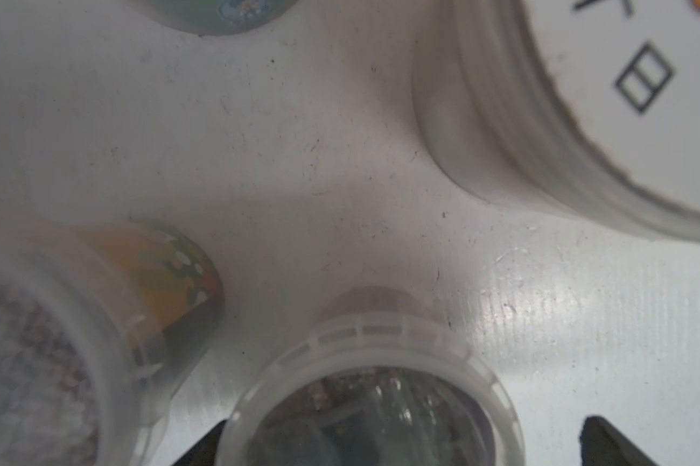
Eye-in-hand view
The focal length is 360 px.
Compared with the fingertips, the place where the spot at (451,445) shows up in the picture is lower.
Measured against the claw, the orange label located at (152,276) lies left.
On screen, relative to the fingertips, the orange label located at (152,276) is higher.
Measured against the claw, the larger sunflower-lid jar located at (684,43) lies right.
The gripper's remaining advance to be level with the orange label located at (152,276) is 0.014 m.
